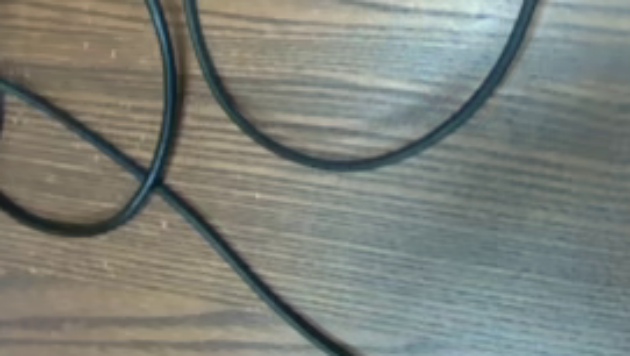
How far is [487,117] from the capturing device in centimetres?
25.1

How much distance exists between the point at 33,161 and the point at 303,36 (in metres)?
0.13

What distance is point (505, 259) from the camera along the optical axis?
25.9 centimetres

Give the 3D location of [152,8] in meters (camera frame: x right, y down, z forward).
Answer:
(-0.061, -0.064, 0.280)

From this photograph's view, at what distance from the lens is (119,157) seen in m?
0.30

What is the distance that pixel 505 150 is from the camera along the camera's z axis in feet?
0.82

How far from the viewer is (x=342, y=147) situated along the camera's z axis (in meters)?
0.27

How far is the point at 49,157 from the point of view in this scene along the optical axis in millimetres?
313

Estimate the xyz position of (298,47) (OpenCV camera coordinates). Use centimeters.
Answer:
(-0.6, -4.7, 26.7)

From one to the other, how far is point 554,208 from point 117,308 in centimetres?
17.8

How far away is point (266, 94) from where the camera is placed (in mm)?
275

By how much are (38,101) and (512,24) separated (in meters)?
0.19

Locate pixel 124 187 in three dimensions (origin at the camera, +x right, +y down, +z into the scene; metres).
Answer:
(-0.075, 0.003, 0.304)

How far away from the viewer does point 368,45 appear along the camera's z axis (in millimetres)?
259

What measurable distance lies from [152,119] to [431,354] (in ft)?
0.45

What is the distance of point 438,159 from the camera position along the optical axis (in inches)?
10.21

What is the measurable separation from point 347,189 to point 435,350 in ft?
0.21

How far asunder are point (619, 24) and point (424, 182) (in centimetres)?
8.3
